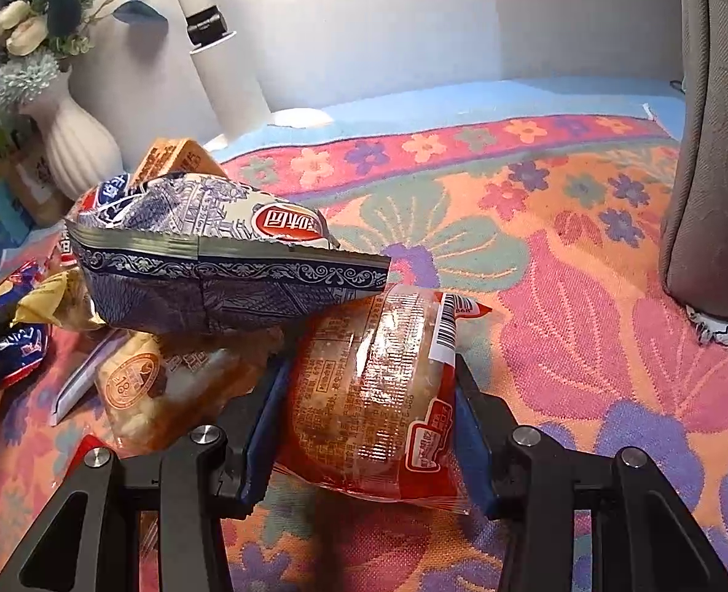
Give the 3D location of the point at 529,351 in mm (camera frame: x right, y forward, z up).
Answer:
(64, 134, -22)

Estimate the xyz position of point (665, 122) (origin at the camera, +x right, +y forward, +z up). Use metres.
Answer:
(0.257, 0.216, 0.140)

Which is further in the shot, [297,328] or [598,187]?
[598,187]

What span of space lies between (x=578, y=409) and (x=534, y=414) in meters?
0.017

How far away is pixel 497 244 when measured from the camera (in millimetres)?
171

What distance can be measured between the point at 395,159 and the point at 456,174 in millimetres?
42

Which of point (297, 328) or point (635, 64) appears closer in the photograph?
point (297, 328)

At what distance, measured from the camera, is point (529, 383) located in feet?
0.413

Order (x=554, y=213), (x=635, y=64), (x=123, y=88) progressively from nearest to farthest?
(x=554, y=213) < (x=635, y=64) < (x=123, y=88)

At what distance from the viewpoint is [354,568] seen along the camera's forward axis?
101 millimetres

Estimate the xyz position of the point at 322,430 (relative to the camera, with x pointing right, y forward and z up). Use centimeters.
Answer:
(-1.1, 9.3, -3.5)

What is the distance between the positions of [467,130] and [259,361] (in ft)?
0.660

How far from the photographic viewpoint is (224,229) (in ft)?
0.340

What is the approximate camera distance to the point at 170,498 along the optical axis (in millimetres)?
57

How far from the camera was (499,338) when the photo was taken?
0.141 m

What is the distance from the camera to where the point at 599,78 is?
29.5 centimetres

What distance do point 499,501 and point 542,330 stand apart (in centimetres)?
8.9

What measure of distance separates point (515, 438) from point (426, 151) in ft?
0.643

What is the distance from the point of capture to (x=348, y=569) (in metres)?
0.101

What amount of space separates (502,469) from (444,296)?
0.053 meters

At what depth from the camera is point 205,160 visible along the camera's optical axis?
0.209 meters

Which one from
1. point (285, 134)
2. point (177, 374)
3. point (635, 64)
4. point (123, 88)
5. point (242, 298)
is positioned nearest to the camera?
point (242, 298)
